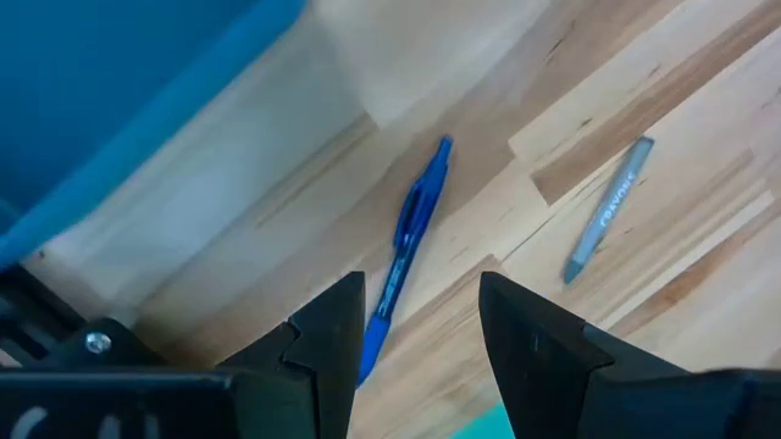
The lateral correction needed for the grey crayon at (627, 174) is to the right.
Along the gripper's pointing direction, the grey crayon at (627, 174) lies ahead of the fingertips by 0.113 m.
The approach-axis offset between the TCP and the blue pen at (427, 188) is 0.096 m.
